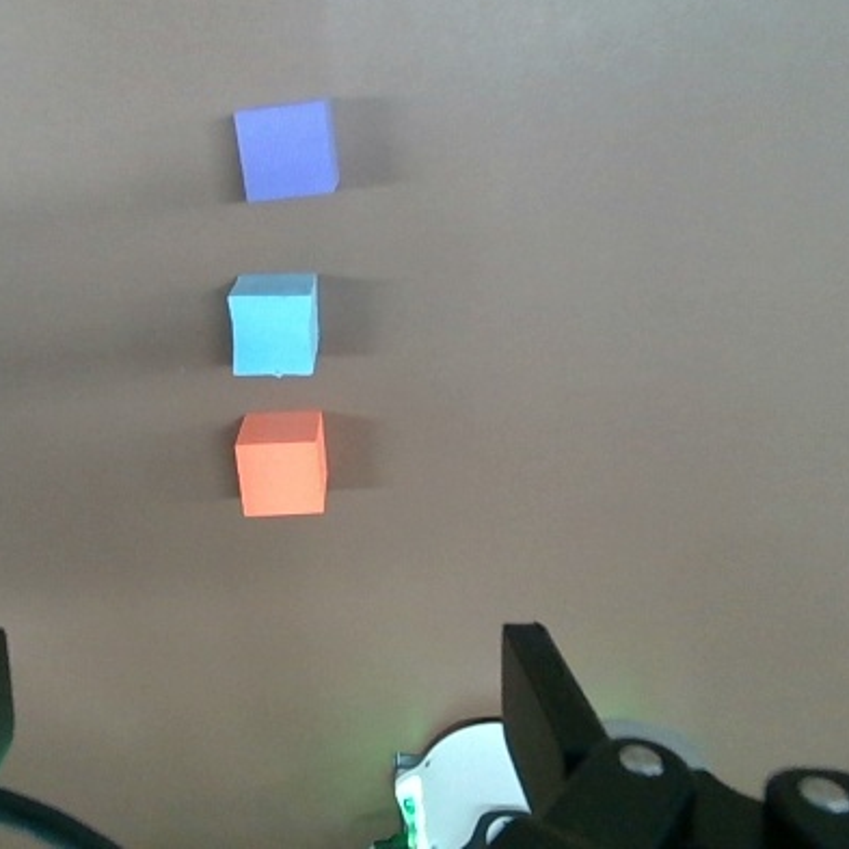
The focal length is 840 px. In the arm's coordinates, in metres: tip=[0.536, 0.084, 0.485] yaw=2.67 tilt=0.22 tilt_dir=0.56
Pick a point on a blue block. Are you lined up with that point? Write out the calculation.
Blue block: pixel (271, 303)
Spot straight below the gripper: (364, 219)
Error right in the image ≈ -0.062 m
Error up in the image ≈ -0.050 m
Image right, in the arm's axes = (cos(yaw), sin(yaw)) = (cos(2.67), sin(2.67)) = (-0.891, 0.454)
Image up, in the arm's axes = (-sin(yaw), cos(yaw)) = (-0.454, -0.891)
Move = error right * image right + error up * image up = -0.062 * (-0.891, 0.454) + (-0.050) * (-0.454, -0.891) = (0.078, 0.016) m
Target = tip + move = (0.536, 0.084) + (0.078, 0.016) = (0.614, 0.100) m
Distance to move = sqrt(0.078^2 + 0.016^2) = 0.080 m
Lined up (within 0.02 m)? 0.080 >= 0.02, so no
